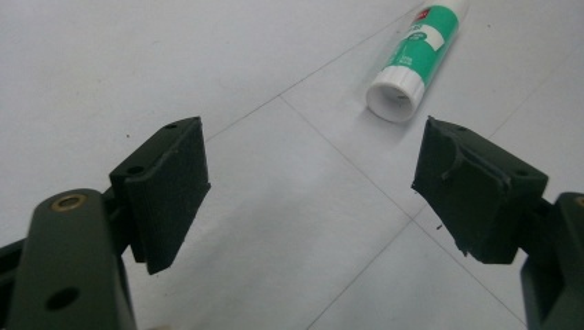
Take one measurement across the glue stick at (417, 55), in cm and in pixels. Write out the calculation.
Real size ~ 2.2 cm
Edge pixels: (399, 46), (438, 66)
Size in pixels = sqrt((438 - 399)**2 + (66 - 46)**2) = 44 px
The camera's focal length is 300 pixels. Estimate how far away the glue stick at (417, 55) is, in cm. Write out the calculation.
Depth = focal length * real size / size in pixels = 300 * 2.2 / 44 = 15.0 cm
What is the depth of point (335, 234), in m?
0.130
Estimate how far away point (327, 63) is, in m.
0.177
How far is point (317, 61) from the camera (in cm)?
17.8
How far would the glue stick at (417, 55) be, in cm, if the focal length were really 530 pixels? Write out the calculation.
Depth = focal length * real size / size in pixels = 530 * 2.2 / 44 = 26.5 cm
